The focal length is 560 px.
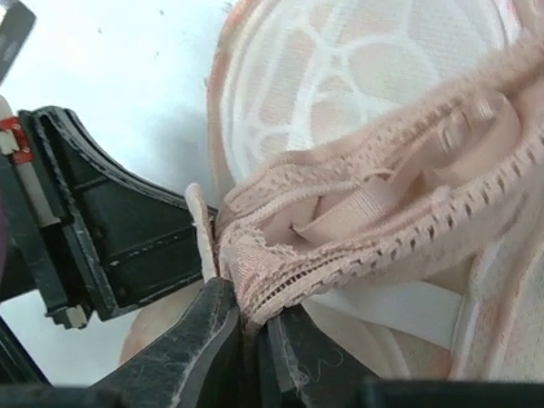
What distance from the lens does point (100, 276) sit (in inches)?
9.96

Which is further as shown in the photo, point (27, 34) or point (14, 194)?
point (27, 34)

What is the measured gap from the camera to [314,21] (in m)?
0.294

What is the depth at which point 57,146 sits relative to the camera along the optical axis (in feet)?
0.814

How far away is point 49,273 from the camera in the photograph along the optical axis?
239 mm

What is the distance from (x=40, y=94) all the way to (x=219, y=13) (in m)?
0.204

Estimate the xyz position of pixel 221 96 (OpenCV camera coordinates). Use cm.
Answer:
(-3.0, -6.3, 33.1)

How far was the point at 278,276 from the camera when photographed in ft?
0.401

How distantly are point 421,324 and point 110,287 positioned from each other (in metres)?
0.137

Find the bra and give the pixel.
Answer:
(387, 212)

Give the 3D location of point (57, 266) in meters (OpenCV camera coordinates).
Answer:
(-0.094, 0.027, 0.241)

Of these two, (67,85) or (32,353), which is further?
(67,85)

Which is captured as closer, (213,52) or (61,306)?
(61,306)

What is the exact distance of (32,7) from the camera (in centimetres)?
50.8

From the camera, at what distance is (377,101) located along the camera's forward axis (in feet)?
0.854

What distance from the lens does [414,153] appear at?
161 mm

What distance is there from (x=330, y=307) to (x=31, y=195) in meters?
0.138

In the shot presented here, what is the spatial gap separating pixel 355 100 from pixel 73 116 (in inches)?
5.24
